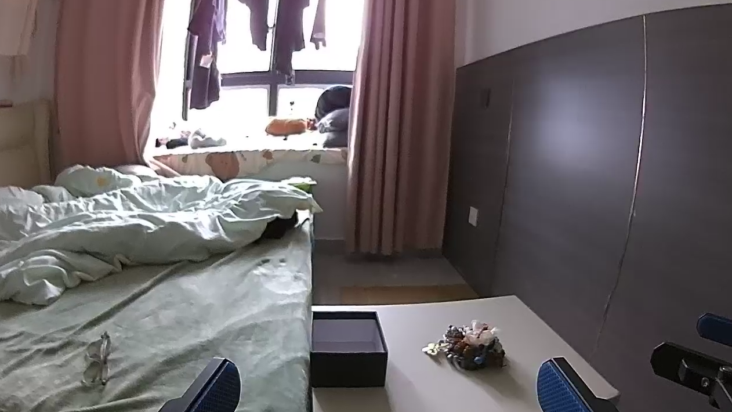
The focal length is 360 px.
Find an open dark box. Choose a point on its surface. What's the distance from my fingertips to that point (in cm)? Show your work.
Where the fingertips would meet: pixel (385, 349), depth ≈ 13.1 cm
Open dark box: pixel (347, 354), depth ≈ 43.9 cm
Forward = object depth - fingertip depth = 43.9 - 13.1 = 30.8 cm
Right of the fingertips ≈ -4.9 cm
Down from the fingertips ≈ 9.0 cm
Distance = √(forward² + right² + down²) = √(30.8² + (-4.9)² + 9.0²) = 32.5 cm
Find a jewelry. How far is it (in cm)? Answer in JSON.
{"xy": [468, 347], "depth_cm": 51.3}
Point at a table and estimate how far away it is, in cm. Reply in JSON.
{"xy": [442, 409], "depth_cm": 42.1}
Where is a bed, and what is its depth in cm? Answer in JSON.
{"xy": [163, 317], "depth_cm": 56.3}
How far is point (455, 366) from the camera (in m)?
0.514
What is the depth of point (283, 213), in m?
1.078
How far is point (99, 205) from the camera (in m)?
0.967
